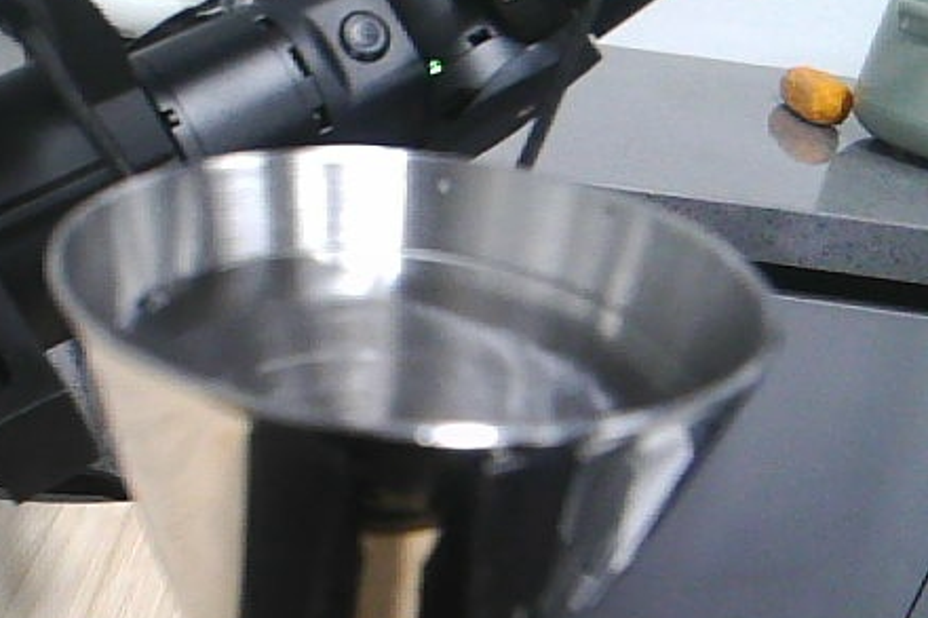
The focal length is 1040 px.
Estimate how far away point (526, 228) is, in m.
0.109
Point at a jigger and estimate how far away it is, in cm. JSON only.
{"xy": [414, 389], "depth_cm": 11.3}
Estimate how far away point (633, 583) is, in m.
0.841
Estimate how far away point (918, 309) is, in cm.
73.1
